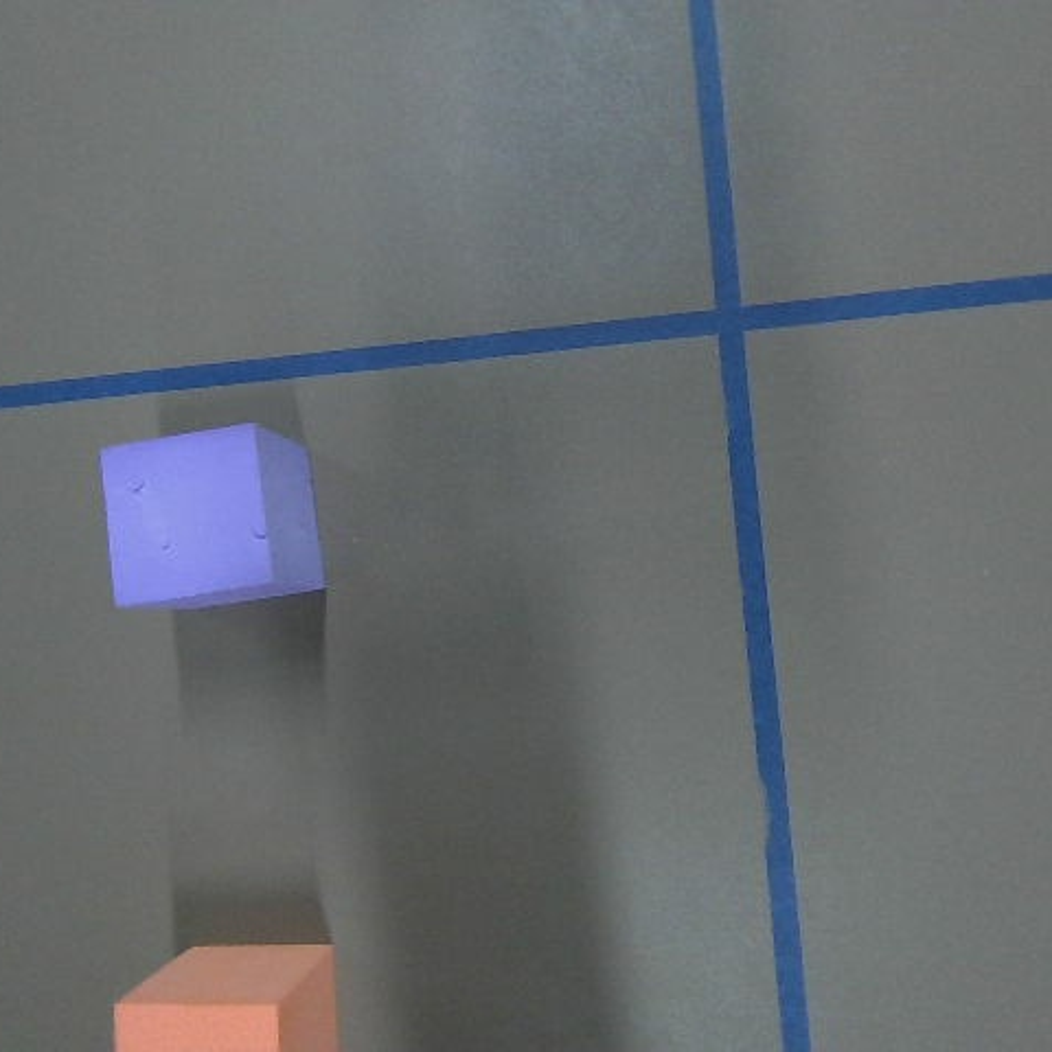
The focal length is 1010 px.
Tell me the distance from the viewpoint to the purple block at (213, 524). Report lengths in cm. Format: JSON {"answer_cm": 37}
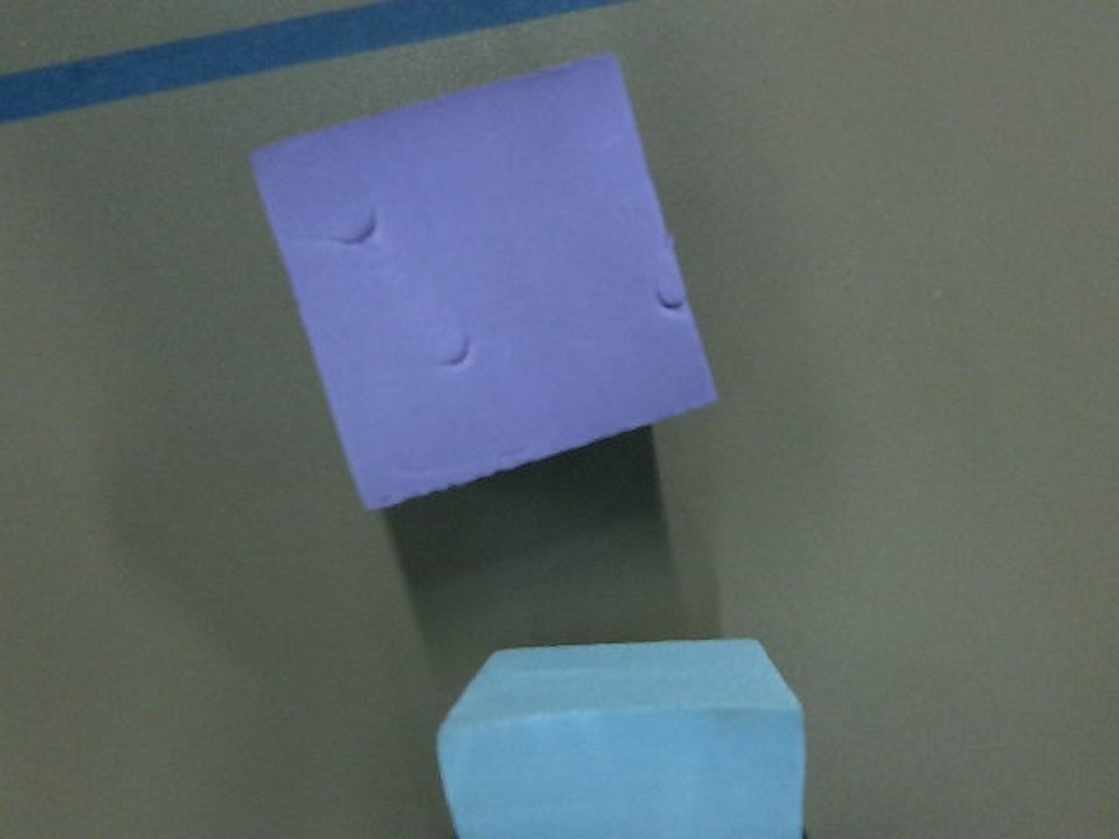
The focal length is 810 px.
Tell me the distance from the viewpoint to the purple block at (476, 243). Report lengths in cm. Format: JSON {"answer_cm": 13}
